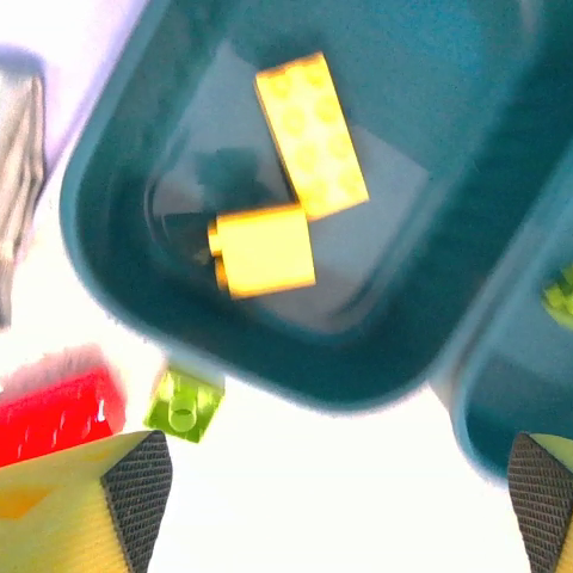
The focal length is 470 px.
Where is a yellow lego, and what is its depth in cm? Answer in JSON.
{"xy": [297, 92], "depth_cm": 20.1}
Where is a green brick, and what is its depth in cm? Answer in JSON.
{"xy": [185, 402], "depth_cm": 22.5}
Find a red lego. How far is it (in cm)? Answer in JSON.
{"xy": [76, 411], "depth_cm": 21.2}
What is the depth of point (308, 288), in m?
0.245
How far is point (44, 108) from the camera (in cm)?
19.6
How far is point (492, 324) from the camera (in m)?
0.200
